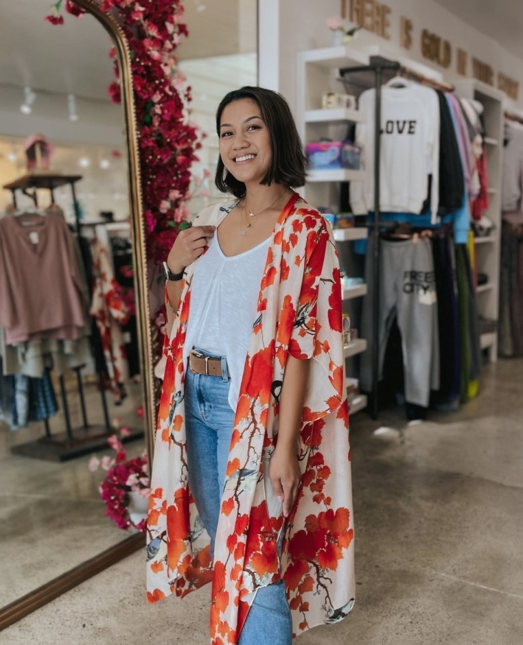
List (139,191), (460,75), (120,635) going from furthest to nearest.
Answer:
(460,75) > (139,191) > (120,635)

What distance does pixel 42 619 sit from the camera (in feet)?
7.90

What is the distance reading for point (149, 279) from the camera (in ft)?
9.55

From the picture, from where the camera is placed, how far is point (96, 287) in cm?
378

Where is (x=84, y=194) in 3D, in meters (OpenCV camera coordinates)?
(-0.90, -0.65, 3.64)

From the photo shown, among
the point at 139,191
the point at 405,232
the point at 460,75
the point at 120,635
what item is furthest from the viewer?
the point at 460,75

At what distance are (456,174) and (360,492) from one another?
2079 millimetres

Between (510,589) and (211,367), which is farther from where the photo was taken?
(510,589)

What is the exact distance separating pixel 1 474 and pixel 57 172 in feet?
5.06

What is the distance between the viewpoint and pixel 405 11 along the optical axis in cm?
523

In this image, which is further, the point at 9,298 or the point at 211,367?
the point at 9,298

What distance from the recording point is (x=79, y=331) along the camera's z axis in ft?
12.5

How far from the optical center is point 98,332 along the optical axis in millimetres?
3869

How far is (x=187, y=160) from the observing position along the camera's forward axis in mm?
3010

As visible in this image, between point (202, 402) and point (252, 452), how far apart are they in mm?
214

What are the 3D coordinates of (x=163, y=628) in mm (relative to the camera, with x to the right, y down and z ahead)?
(-323, 1005, 2337)

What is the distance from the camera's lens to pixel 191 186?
3.35 m

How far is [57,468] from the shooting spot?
372 cm

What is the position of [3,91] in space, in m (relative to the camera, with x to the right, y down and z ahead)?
(-1.09, -0.98, 3.02)

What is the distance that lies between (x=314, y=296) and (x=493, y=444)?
9.44 ft

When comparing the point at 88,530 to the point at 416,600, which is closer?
the point at 416,600

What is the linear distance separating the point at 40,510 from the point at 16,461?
0.61m

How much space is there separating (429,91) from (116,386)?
2.55 meters
